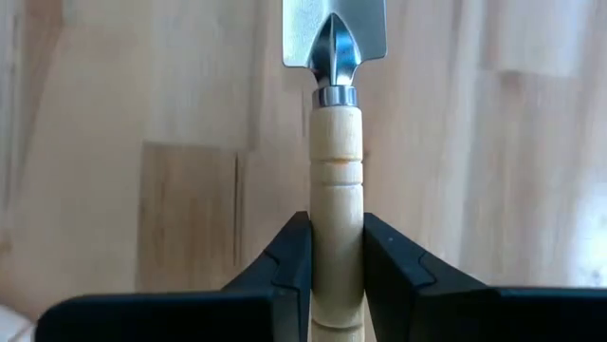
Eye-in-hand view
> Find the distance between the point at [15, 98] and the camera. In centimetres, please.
about 11.2 centimetres
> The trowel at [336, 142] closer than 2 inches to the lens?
no
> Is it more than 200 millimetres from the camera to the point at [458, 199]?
no
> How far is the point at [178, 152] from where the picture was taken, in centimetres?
about 11.8 centimetres
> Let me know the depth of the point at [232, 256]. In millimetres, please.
about 121 millimetres
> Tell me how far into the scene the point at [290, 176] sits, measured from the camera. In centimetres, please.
about 12.2 centimetres
